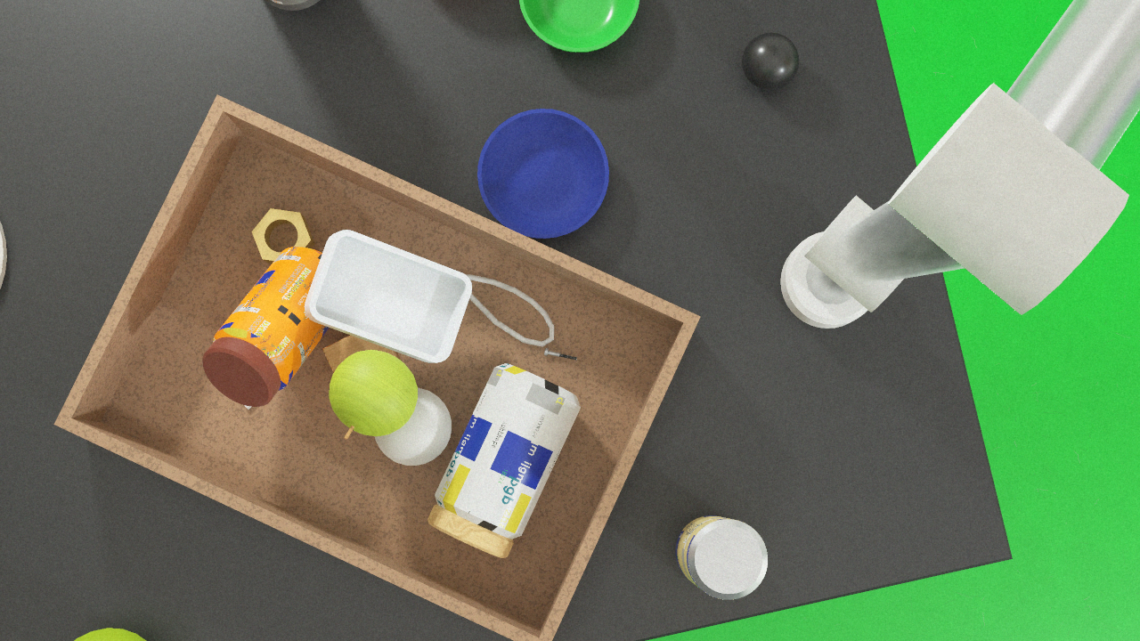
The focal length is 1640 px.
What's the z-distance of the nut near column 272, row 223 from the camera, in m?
1.22 meters
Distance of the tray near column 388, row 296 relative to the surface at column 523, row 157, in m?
0.16 meters
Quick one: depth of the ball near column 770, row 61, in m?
1.21 meters
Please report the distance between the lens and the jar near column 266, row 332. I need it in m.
1.13 meters
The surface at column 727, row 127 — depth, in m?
1.25 meters
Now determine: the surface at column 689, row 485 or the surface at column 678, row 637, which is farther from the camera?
The surface at column 678, row 637
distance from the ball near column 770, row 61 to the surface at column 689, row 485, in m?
0.32 meters
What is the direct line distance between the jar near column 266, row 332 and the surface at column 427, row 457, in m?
0.15 meters
